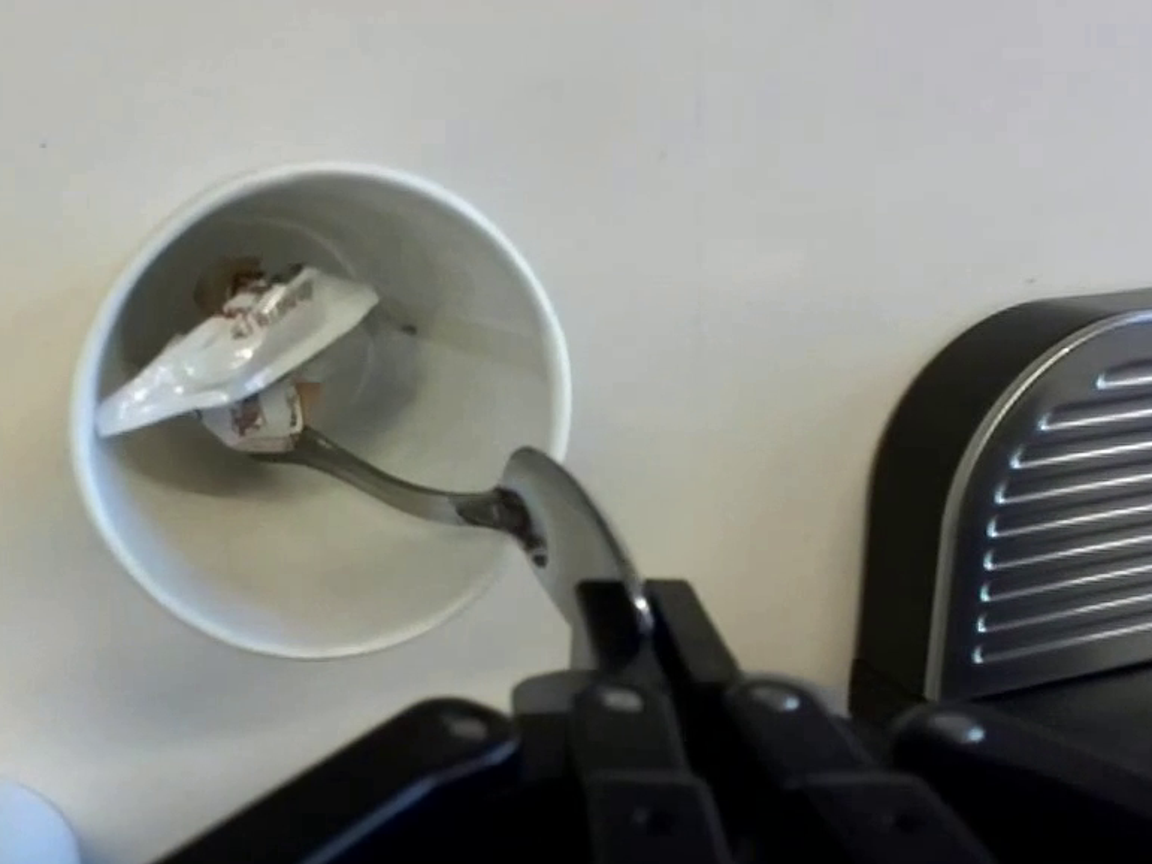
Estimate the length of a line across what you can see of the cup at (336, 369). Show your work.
Real size ≈ 8.5 cm
Edge pixels: (217, 639), (421, 178)
Size in pixels = sqrt((421 - 217)^2 + (639 - 178)^2) = 504 px
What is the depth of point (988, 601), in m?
0.339
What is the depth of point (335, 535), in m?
0.238
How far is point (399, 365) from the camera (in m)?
0.253
